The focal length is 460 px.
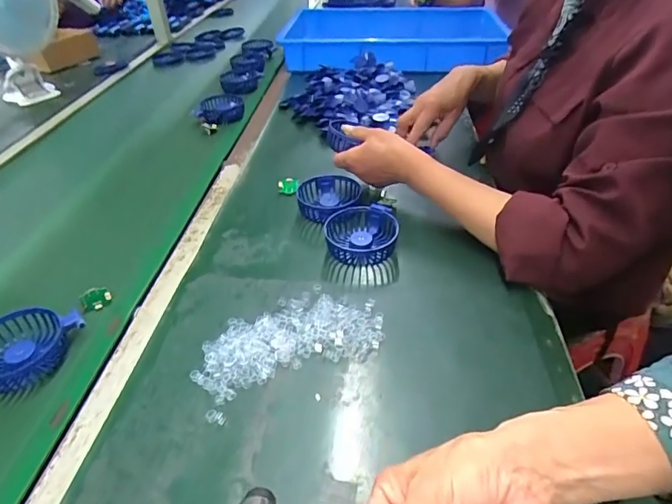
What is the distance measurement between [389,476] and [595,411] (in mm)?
142

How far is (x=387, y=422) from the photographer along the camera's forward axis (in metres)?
0.38

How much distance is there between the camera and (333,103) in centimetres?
88.1

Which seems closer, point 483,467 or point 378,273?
point 483,467

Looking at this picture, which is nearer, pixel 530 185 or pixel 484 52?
pixel 530 185

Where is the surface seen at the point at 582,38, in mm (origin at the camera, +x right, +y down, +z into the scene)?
(291, -251, 540)

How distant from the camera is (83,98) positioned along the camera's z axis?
1081 mm

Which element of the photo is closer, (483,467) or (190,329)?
(483,467)

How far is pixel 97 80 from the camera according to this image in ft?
3.56

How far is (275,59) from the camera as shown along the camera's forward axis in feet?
4.10

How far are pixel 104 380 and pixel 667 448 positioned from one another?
0.45 metres

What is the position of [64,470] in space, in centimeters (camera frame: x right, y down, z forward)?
(-21.6, 17.3, 36.4)

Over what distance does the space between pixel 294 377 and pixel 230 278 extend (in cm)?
16.0

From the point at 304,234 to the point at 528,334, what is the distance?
0.29 metres

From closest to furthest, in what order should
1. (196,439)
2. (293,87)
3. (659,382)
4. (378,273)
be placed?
1. (659,382)
2. (196,439)
3. (378,273)
4. (293,87)

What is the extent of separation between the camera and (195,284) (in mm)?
526

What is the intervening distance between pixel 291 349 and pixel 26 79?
1004 mm

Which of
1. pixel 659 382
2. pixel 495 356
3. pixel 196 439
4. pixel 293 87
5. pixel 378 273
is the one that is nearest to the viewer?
pixel 659 382

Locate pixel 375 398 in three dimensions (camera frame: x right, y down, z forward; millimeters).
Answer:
(35, 129, 404)

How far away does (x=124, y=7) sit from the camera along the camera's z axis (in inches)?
65.88

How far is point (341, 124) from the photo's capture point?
659 mm

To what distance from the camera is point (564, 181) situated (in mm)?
496

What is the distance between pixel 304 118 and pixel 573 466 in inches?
29.44
